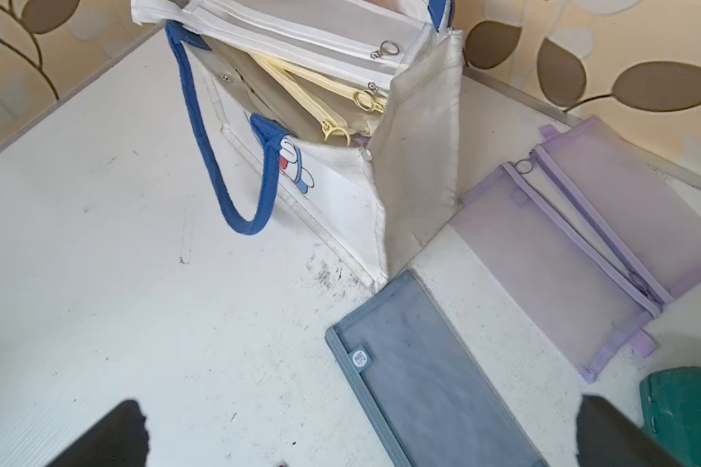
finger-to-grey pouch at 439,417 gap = 37.8 cm
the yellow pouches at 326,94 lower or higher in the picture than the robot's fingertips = higher
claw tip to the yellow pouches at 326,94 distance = 30.7 cm
